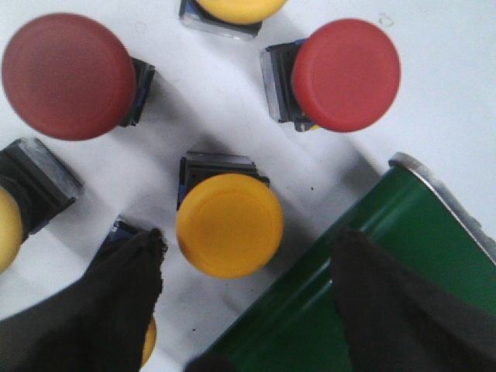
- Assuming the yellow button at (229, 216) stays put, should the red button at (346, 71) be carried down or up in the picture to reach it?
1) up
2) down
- 2
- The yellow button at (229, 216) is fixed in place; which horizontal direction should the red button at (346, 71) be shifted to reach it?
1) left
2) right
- 1
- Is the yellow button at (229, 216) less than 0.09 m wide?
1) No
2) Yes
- 2
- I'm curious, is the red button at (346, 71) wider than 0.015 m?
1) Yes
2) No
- 1
